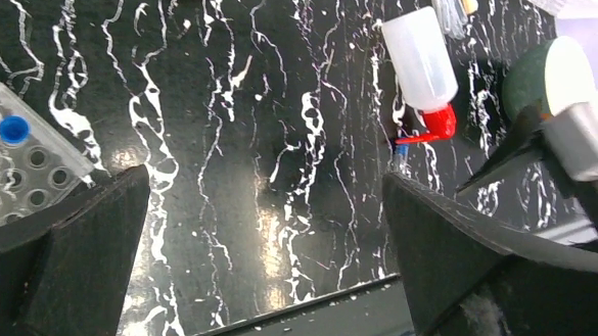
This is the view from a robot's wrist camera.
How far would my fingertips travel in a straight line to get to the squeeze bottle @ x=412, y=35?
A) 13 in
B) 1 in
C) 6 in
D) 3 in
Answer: A
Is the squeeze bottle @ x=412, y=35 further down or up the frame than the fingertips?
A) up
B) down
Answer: A
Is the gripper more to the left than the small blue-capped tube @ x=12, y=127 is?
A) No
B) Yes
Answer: A
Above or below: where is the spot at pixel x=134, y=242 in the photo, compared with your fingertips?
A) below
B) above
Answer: A
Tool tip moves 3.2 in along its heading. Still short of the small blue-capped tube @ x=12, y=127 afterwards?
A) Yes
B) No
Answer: B
